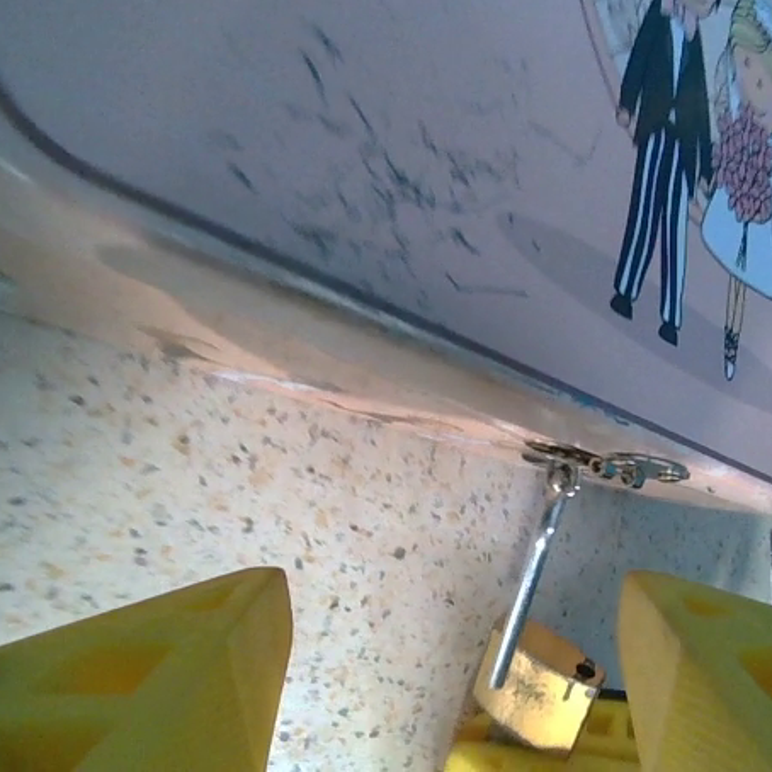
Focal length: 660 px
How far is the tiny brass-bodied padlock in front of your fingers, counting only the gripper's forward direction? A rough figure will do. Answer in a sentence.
I'd say 0.05 m.
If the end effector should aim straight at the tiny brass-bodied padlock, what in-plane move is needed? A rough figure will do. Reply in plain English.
Needs 0.02 m right and 0.09 m down to point at the tiny brass-bodied padlock.
